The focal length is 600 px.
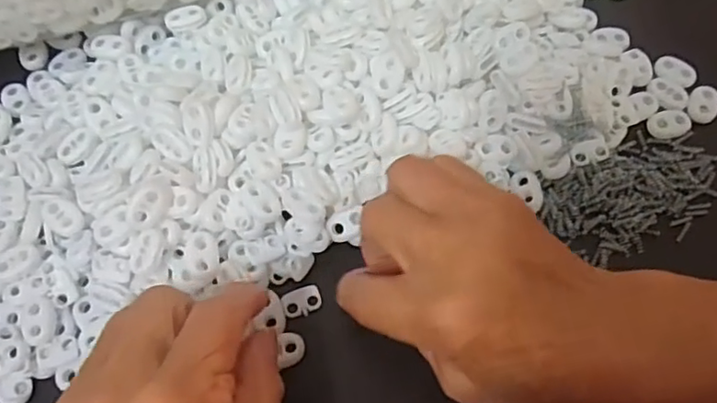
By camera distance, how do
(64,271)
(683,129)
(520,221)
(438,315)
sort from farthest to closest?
(683,129) > (64,271) > (520,221) > (438,315)

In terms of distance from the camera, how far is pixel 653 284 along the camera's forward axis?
21.9 centimetres

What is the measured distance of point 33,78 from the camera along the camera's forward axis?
33.8 cm

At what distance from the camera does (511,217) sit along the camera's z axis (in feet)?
0.73

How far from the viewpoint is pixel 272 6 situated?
0.33m

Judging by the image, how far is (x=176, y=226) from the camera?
11.09 inches

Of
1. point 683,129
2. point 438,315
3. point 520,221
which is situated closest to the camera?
point 438,315

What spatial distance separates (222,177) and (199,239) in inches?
1.26

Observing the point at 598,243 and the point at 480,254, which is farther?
the point at 598,243

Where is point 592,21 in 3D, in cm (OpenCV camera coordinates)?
(13.4, -10.3, 34.2)

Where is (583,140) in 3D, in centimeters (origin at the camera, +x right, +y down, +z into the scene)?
(11.5, -3.1, 30.6)

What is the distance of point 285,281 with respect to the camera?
28.8cm

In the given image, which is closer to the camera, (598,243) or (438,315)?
(438,315)

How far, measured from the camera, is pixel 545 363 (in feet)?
0.68

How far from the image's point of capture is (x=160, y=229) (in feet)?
0.91

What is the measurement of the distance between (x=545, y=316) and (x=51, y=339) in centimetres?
21.6

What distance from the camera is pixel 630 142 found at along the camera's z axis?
0.32m

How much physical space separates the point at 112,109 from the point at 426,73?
163mm

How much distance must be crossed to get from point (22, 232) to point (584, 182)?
0.28 m

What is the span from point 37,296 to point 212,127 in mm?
113

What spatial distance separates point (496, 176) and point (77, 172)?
0.21 meters

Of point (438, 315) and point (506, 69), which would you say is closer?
point (438, 315)

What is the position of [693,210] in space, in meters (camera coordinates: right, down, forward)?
(0.169, 0.004, 0.300)
